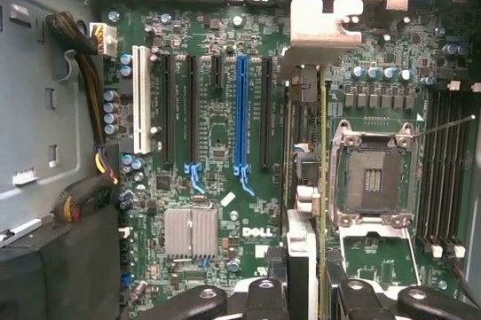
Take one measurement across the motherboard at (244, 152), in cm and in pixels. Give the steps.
Physical size ≈ 30.6 cm
Opposite edges: (120, 159), (474, 141)
Size in pixels = √((474 - 120)² + (159 - 141)²) = 354 px
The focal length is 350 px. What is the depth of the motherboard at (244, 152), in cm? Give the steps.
Depth = focal length × physical size / size in pixels = 350 × 30.6 / 354 = 30.3 cm
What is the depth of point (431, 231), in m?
0.313
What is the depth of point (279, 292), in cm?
10.9
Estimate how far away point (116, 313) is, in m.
0.283
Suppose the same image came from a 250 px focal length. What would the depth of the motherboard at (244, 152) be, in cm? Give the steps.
Depth = focal length × physical size / size in pixels = 250 × 30.6 / 354 = 21.6 cm
